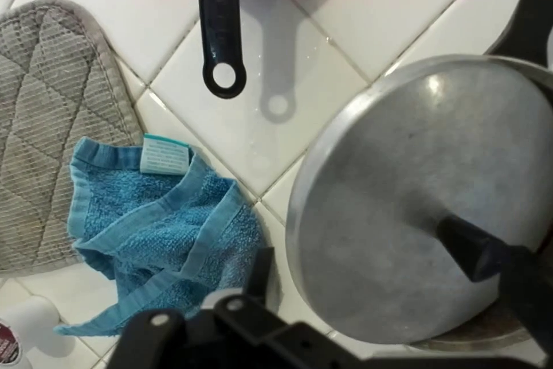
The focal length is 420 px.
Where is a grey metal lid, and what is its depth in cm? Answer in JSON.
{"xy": [439, 144], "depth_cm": 18.8}
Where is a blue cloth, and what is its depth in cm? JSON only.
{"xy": [164, 228], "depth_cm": 27.7}
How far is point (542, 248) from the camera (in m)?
0.26
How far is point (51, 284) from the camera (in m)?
0.37
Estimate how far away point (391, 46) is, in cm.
25.8
